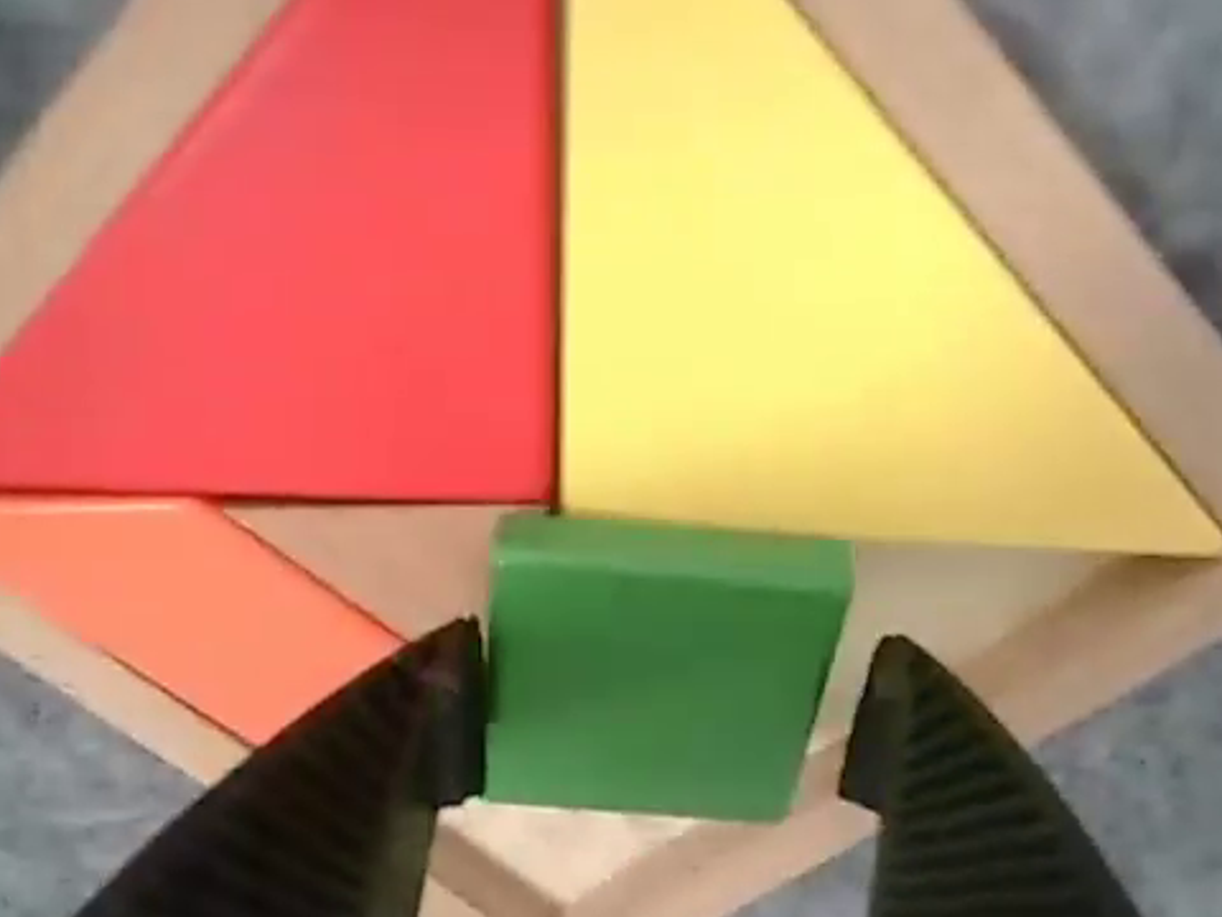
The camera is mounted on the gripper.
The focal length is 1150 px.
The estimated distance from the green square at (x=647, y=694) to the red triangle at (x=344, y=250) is 0.057 m.
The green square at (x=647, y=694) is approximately 0.036 m in width.
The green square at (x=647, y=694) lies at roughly 0.126 m from the camera.
